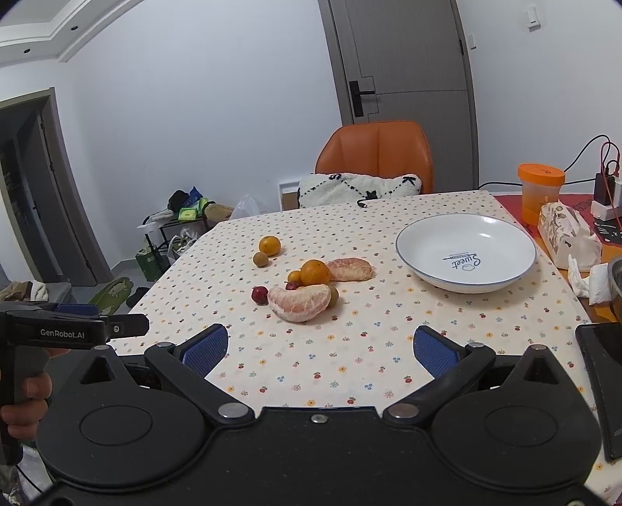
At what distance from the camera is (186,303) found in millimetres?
412

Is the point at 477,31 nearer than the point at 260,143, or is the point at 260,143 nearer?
the point at 477,31

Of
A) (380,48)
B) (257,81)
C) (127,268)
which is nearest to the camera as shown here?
(380,48)

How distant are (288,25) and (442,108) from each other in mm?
1065

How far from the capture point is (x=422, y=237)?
416 mm

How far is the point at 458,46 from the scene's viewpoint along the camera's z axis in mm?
1261

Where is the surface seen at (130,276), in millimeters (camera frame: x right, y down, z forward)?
(-1717, 177, 2228)

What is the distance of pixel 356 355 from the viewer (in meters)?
0.27

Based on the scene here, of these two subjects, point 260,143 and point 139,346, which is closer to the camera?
point 139,346

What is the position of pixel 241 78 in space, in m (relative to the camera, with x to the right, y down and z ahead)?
(-0.493, -1.118, 1.532)

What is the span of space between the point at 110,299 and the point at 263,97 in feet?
6.43

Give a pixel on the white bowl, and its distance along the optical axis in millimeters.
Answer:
[467, 249], 390 millimeters

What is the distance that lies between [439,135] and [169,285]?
5.523 feet

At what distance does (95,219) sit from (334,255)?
2654 millimetres

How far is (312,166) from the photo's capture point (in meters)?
1.77

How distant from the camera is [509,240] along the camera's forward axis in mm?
354

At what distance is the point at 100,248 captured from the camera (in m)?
2.15

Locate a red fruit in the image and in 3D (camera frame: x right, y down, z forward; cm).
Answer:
(259, 295), at (-7.8, 4.9, 37.3)

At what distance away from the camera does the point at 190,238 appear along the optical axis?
70.94 inches
